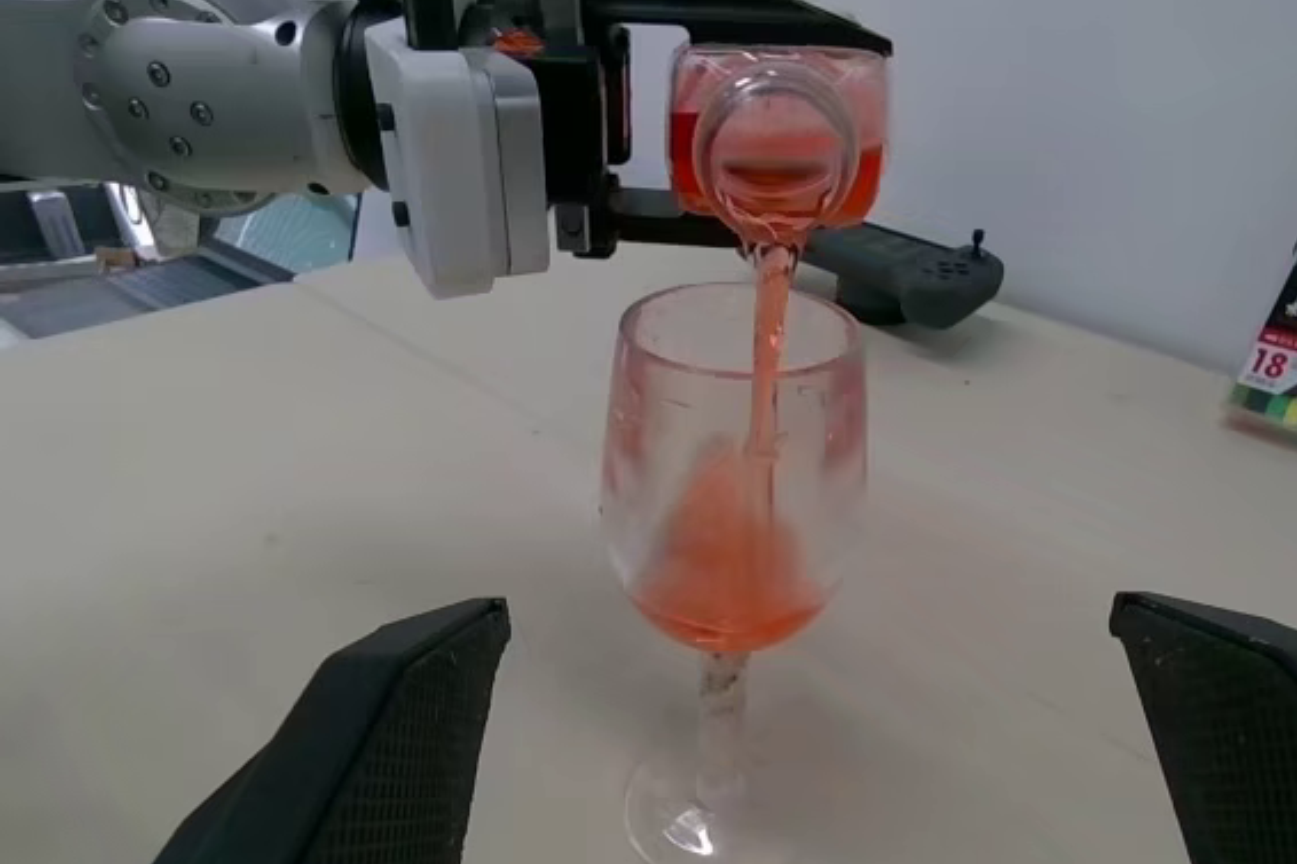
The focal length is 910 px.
Quick check: the bottle at <775, 129> wider than 20 millimeters? Write 1 for yes and 0 for no.
1

How far away from the viewer does the stem at <725, 668> sit (millimetres)?
roughly 272 millimeters

